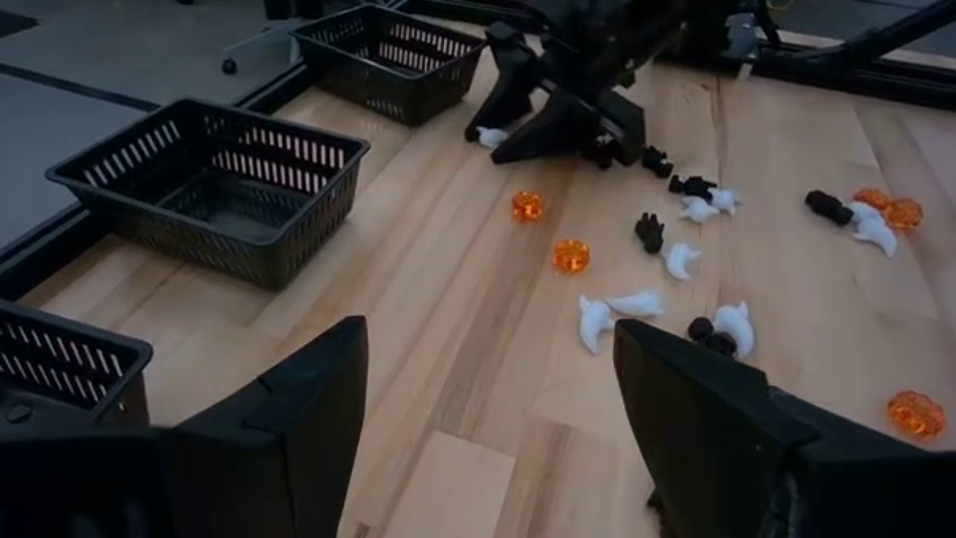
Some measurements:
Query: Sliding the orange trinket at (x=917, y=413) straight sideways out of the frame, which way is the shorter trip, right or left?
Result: right
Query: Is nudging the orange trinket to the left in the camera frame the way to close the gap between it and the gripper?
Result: yes
